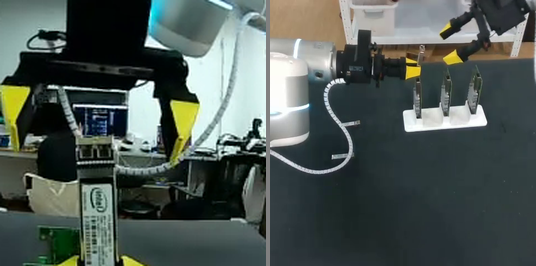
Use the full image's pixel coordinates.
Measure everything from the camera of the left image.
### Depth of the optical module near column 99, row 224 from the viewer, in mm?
109

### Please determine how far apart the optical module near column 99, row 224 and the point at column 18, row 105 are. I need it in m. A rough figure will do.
0.09

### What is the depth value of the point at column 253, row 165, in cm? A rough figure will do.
205

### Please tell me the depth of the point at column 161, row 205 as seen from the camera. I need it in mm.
2604

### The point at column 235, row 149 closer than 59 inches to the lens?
Nope.

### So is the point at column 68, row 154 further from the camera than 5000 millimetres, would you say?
Nope.

